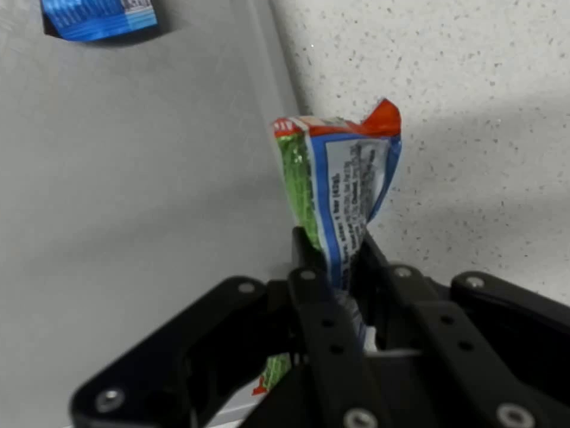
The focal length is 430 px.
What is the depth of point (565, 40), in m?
0.246
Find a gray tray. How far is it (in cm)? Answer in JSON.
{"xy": [75, 188], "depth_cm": 26.6}
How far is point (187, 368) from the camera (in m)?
0.096
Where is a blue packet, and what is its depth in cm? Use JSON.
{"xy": [88, 19], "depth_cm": 21.3}
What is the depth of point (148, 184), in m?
0.266
